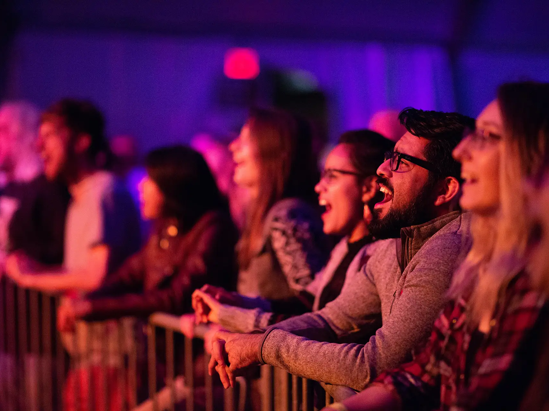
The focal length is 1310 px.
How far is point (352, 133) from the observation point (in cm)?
626

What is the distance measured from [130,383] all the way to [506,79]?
450 cm

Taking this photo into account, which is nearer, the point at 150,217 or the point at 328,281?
the point at 328,281

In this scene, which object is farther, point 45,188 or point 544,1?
point 544,1

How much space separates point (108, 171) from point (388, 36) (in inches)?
387

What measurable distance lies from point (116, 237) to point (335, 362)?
4614 millimetres

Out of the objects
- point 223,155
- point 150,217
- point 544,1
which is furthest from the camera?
point 544,1

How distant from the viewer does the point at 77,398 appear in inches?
333

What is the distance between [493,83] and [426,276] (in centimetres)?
1437

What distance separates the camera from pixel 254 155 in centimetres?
738

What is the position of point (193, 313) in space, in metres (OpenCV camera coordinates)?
(-0.44, 0.59, 7.11)

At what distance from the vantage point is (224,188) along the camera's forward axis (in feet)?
37.3

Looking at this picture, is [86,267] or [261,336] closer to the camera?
[261,336]

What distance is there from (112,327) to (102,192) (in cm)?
94

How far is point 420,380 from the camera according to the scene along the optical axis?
387 cm

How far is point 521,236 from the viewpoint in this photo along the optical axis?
338 centimetres

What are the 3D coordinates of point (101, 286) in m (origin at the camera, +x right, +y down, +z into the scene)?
(-1.10, 0.52, 8.38)

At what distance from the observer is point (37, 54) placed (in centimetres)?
1733

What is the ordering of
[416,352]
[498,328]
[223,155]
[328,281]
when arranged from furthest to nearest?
[223,155], [328,281], [416,352], [498,328]

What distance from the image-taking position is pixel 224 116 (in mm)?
18732

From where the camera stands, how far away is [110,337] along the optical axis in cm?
848

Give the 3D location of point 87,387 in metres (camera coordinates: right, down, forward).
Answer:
(-1.21, 1.17, 8.47)

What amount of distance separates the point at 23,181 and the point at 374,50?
961 cm
